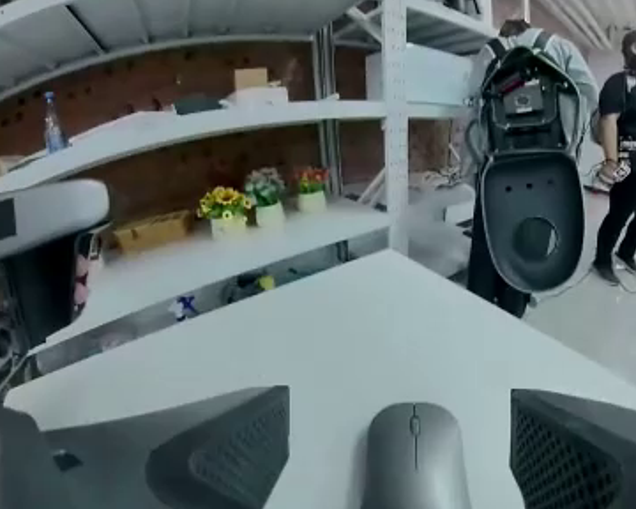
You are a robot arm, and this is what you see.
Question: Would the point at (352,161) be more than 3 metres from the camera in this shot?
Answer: nope

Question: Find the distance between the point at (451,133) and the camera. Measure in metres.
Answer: 1.776 metres

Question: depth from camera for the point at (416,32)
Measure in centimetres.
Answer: 99.0 centimetres

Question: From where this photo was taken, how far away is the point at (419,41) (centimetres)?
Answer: 111.5 centimetres

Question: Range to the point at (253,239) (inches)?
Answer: 39.2 inches

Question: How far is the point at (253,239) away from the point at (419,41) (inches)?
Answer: 50.5 inches

